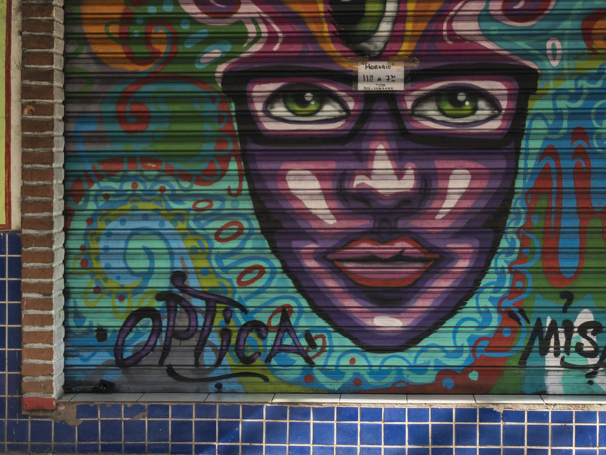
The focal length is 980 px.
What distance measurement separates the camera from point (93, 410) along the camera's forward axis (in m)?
5.88

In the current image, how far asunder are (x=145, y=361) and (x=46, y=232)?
1038 mm

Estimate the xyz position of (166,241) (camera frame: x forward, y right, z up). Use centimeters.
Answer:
(604, -85, -8)

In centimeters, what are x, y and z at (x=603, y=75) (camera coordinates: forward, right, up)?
(596, 181, 92)

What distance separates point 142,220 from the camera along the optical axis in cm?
603

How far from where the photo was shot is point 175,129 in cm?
598

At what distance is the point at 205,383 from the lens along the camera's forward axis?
614cm

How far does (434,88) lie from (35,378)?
2.97 m

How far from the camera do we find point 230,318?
240 inches

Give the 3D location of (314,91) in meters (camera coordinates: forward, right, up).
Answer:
(6.01, 0.07, 0.84)

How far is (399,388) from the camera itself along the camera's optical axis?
615 cm

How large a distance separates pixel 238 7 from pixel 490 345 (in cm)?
257

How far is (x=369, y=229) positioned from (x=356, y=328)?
0.62 metres

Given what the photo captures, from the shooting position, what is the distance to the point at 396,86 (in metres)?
6.00

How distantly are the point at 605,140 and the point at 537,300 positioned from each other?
1049 millimetres

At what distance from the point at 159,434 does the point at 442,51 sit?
9.42ft

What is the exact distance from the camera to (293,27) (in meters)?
5.95

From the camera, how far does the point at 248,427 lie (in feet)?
19.4
